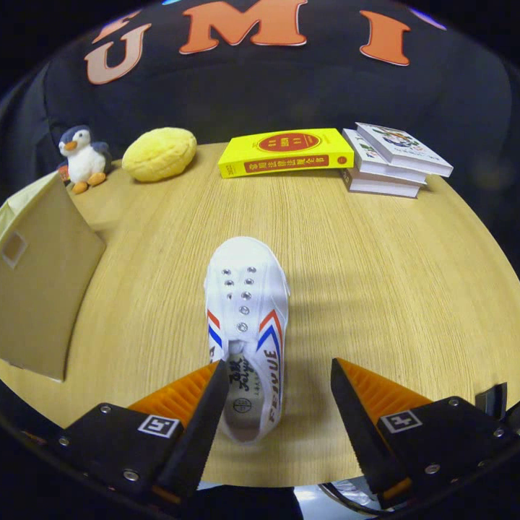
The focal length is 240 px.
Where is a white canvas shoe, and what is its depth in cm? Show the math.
Pixel: (246, 318)
Edge pixels: (208, 342), (285, 338)
Span in the image = √((285 − 208)² + (342 − 338)²) = 77 px
Real span ≈ 6.4 cm
Distance from the camera = focal length × real span / span in the image = 240 × 6.4 / 77 = 19.9 cm
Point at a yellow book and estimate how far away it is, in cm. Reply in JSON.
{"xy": [287, 152], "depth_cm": 39.7}
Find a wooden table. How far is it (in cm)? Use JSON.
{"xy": [384, 274], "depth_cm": 29.2}
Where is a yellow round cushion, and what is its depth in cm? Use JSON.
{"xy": [159, 153], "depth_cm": 37.9}
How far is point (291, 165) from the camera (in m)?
0.406
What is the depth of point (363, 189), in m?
0.399
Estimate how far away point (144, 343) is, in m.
0.235
